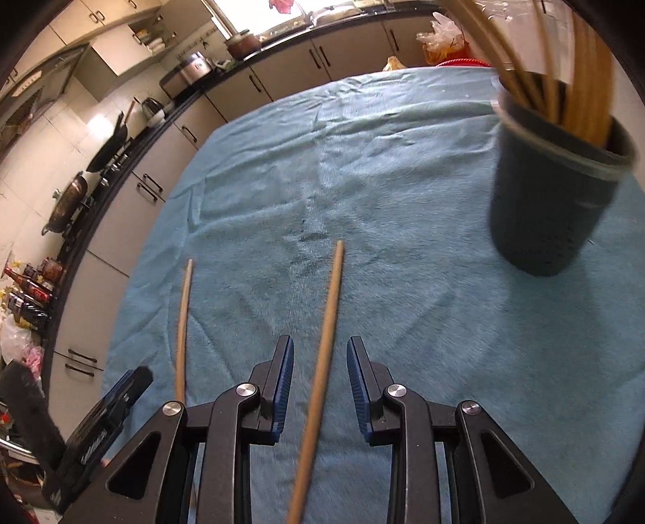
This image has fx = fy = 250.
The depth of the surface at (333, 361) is 5.6 inches.
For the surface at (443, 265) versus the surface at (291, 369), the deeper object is the surface at (443, 265).
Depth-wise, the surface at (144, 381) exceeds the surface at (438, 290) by 1.1 inches.
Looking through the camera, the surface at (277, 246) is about 7.9 inches away.
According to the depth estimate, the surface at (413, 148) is 7.7 inches from the camera.
